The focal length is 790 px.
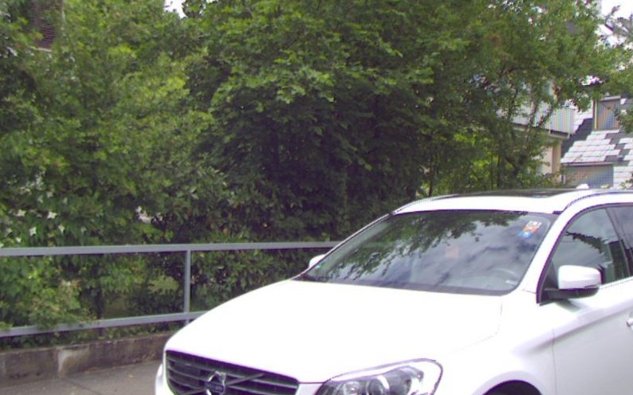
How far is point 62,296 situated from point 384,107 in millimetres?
4748

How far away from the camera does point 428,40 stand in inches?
347

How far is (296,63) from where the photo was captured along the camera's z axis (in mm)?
7814

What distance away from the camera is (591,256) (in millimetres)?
5081

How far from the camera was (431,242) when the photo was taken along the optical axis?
5849 mm

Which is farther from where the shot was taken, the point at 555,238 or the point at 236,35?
the point at 236,35

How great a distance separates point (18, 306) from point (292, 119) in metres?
3.82

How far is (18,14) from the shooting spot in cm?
682

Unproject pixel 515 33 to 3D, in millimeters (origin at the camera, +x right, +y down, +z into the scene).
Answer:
(2516, -2048, 10682)

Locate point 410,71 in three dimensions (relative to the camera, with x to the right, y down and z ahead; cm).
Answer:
(92, -124, 830)

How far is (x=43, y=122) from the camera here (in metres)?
7.39

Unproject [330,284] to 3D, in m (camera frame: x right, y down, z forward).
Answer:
(0.07, 0.45, 4.32)

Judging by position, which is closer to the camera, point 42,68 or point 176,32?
point 42,68

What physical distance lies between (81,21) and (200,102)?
2.31 meters

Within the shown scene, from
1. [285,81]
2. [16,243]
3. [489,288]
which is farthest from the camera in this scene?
[285,81]

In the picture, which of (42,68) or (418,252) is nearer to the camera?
(418,252)

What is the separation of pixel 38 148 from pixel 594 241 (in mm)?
4506

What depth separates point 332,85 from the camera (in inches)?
325

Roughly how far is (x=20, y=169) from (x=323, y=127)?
356cm

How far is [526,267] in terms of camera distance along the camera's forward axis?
4133 mm

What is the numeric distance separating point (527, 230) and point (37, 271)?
386 centimetres

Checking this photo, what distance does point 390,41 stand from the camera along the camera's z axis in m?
9.71

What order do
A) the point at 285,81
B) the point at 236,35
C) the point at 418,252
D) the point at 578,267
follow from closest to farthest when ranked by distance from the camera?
1. the point at 578,267
2. the point at 418,252
3. the point at 285,81
4. the point at 236,35
